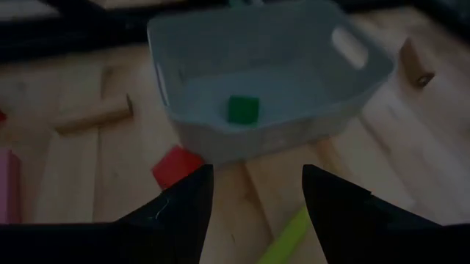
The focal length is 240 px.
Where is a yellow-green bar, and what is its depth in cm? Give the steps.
Position in the image: (287, 236)
Edges: (280, 234), (296, 246)
Span in the image = √((296 - 280)² + (246 - 234)²) = 20 px
True span ≈ 1.4 cm
Distance = focal length · true span / span in the image = 240 · 1.4 / 20 = 16.8 cm
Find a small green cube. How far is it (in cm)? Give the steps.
Position in the image: (241, 108)
Edges: (228, 109), (259, 111)
Span in the image = √((259 - 228)² + (111 - 109)²) = 31 px
True span ≈ 3.2 cm
Distance = focal length · true span / span in the image = 240 · 3.2 / 31 = 24.8 cm
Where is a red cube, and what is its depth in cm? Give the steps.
Position in the image: (175, 165)
Edges: (155, 179), (192, 152)
Span in the image = √((192 - 155)² + (179 - 152)²) = 46 px
True span ≈ 3.6 cm
Distance = focal length · true span / span in the image = 240 · 3.6 / 46 = 18.8 cm
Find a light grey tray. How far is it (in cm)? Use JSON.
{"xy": [316, 132], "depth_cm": 22.8}
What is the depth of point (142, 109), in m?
0.267
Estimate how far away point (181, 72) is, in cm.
27.4
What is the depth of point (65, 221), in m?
0.194
